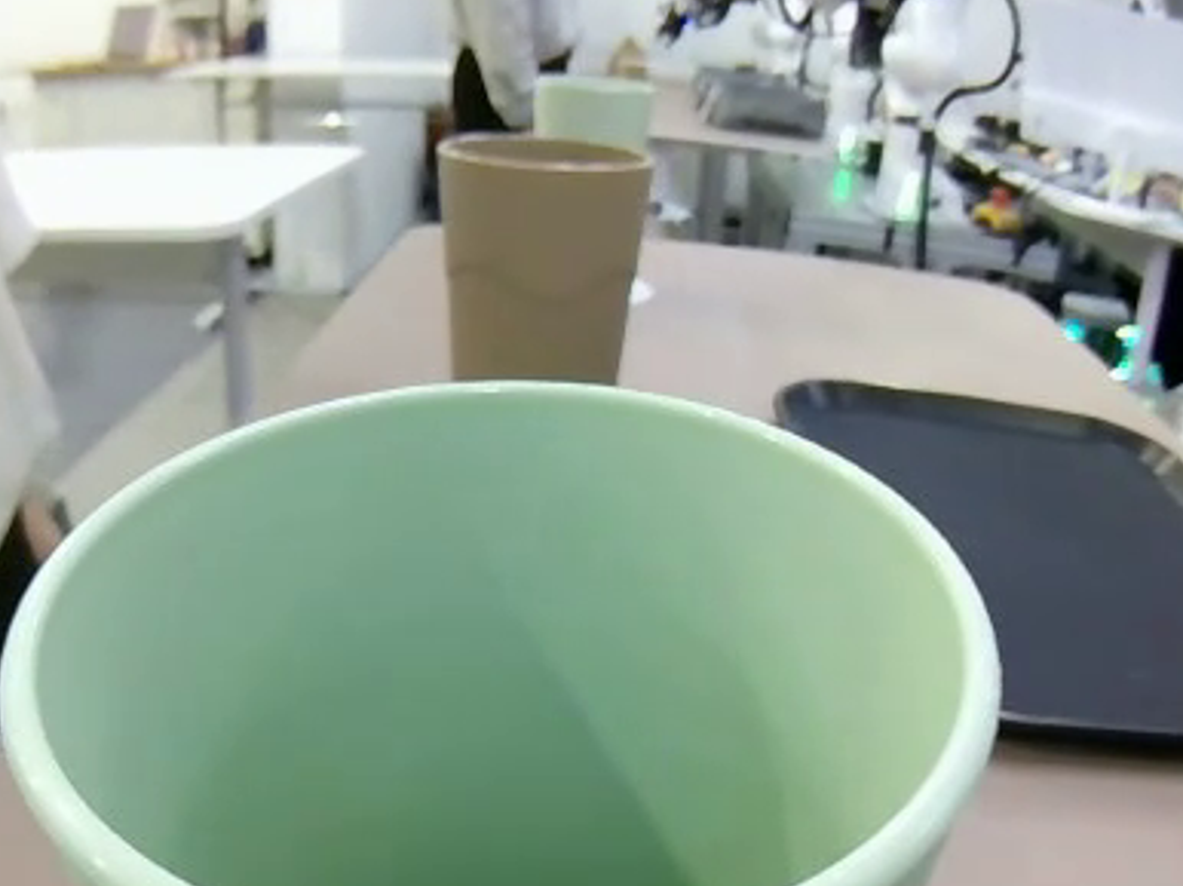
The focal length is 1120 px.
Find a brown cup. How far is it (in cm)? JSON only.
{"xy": [540, 213], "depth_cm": 40.1}
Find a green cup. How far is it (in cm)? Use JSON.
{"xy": [596, 111], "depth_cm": 72.4}
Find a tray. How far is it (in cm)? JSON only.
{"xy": [1153, 626], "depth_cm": 42.7}
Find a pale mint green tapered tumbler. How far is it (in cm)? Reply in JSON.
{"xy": [498, 749], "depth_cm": 13.6}
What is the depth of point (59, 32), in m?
4.159
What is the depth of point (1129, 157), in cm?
190.3
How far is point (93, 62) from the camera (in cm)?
376.5
